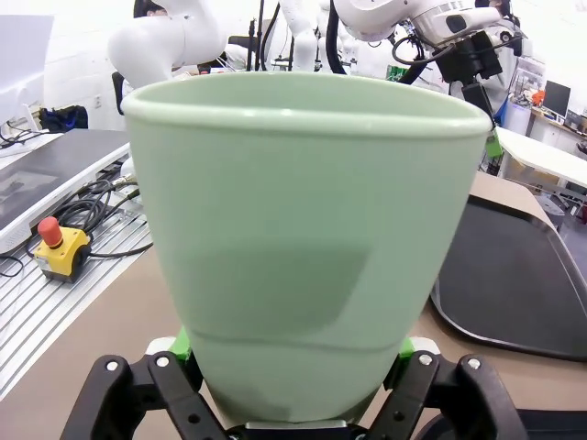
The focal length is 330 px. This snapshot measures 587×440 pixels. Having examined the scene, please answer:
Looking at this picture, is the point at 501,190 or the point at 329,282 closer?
the point at 329,282

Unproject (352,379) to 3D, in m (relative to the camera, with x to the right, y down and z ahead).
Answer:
(0.016, 0.042, 0.085)

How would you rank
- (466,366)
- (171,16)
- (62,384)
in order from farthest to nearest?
(171,16) → (62,384) → (466,366)

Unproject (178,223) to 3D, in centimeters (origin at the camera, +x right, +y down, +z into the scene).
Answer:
(-2.2, -0.1, 6.1)

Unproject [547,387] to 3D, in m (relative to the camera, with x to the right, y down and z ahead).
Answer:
(0.246, 0.156, 0.226)

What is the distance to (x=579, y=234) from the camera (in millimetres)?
2318

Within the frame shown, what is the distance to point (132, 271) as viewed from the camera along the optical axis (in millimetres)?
323

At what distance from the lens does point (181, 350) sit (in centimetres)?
10.6

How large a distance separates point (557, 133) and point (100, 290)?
13.856 ft

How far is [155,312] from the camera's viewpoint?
284 millimetres

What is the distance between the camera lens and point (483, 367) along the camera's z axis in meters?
0.088

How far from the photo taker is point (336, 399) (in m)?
0.089

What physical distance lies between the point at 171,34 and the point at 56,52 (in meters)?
2.531

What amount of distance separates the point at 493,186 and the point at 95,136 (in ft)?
3.674

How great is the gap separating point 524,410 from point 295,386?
0.805 feet

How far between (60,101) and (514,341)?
317.0cm

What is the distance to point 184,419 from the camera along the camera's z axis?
73 millimetres

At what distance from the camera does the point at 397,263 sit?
0.207ft

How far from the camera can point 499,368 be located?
0.250m

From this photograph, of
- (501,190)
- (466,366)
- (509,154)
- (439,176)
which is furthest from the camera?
(509,154)

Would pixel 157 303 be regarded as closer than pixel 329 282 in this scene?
No

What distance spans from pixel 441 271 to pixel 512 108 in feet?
12.916
